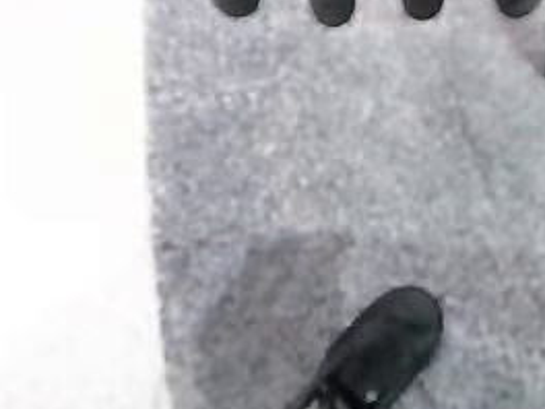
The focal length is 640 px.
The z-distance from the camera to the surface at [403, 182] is 0.617 m.
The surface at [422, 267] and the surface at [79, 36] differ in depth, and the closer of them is the surface at [422, 267].
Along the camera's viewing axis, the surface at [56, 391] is 0.637 m out.
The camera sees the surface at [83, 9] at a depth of 0.702 m.
